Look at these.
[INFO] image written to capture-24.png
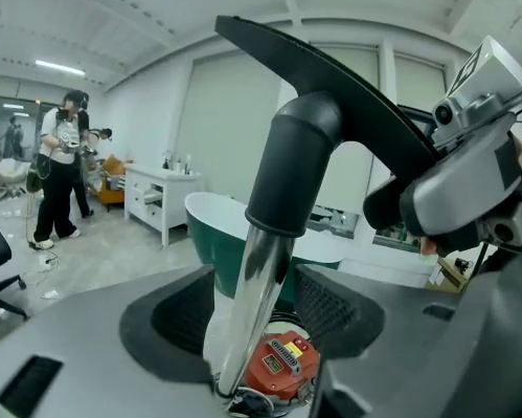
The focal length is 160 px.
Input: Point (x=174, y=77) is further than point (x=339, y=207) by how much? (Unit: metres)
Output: about 0.26 meters
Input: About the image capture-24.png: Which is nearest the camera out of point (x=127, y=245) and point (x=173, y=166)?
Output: point (x=127, y=245)
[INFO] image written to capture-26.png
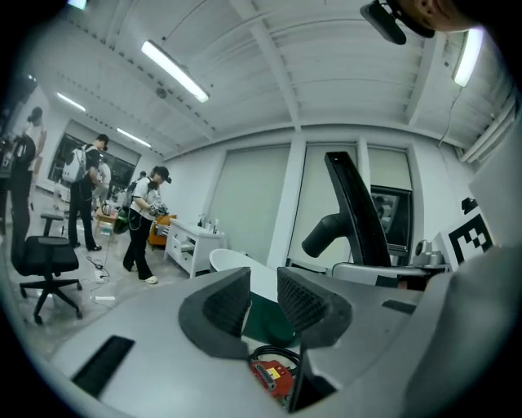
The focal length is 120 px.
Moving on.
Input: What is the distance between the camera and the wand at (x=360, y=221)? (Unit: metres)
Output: about 0.15 meters
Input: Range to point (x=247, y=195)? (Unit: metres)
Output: about 2.16 meters
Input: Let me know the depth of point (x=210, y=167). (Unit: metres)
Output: about 2.63 meters
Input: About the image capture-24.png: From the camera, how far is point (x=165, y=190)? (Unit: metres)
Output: about 1.41 meters
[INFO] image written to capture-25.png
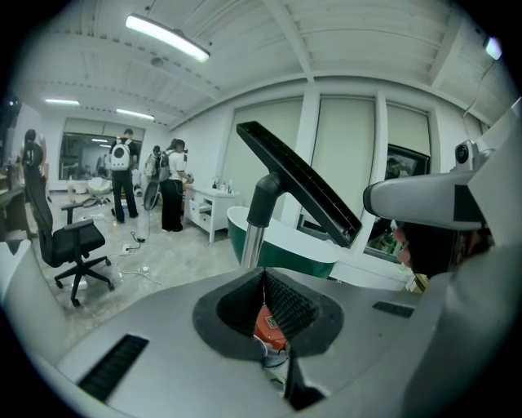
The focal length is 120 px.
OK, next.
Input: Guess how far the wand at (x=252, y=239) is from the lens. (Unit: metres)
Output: about 0.19 meters
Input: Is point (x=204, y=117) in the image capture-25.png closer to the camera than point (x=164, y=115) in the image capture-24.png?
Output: no
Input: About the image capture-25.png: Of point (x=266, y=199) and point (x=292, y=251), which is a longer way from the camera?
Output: point (x=292, y=251)
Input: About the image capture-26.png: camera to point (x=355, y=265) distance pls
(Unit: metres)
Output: about 0.11 meters
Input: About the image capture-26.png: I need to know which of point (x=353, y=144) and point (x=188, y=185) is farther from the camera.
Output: point (x=188, y=185)
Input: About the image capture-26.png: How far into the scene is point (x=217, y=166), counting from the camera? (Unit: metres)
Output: about 2.54 meters
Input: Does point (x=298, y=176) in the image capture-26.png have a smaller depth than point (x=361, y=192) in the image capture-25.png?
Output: no
